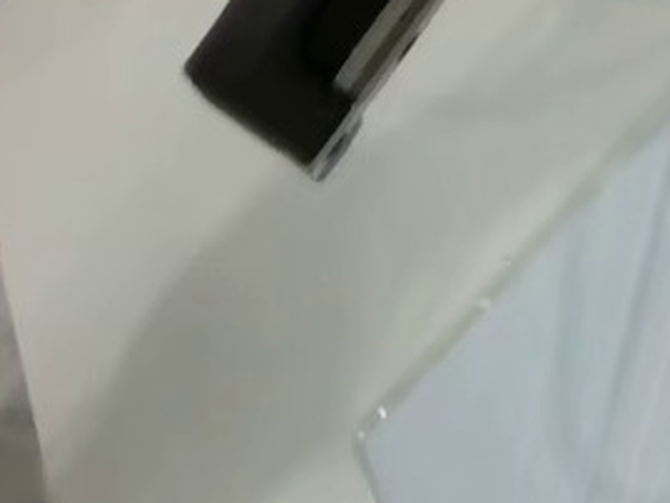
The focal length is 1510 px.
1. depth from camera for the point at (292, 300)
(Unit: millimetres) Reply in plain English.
The z-distance from the camera to the point at (292, 300) is 483 millimetres.
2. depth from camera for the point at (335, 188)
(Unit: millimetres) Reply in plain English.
The z-distance from the camera to the point at (335, 188) is 487 millimetres.
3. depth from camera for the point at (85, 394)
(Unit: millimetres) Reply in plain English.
The z-distance from the camera to the point at (85, 394) is 568 millimetres.
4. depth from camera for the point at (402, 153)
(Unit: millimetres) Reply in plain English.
The z-distance from the camera to the point at (402, 153) is 465 millimetres.
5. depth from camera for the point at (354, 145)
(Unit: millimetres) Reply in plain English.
The z-distance from the camera to the point at (354, 145) is 486 millimetres.
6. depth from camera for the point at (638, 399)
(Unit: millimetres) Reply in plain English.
The z-distance from the camera to the point at (638, 399) is 339 millimetres.
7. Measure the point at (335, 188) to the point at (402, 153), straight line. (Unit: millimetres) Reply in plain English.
The vector from the point at (335, 188) to the point at (402, 153) has a length of 32 millimetres.
